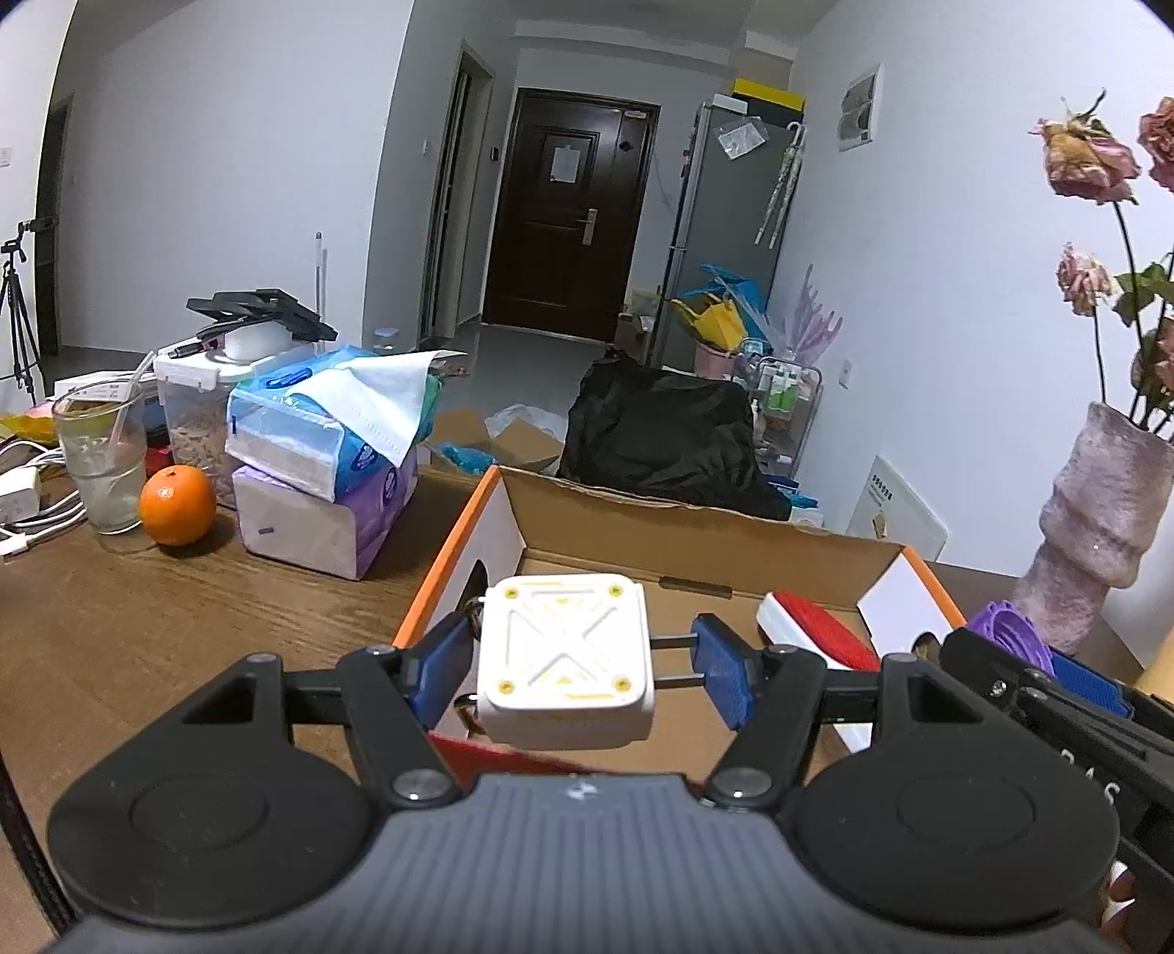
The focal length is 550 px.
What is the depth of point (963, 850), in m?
0.039
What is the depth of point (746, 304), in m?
2.124
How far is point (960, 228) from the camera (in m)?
0.987
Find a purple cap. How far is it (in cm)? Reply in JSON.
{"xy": [1000, 624], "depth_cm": 15.7}
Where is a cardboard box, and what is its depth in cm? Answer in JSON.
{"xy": [695, 561], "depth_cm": 39.6}
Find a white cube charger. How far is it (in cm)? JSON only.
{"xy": [564, 671], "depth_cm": 11.9}
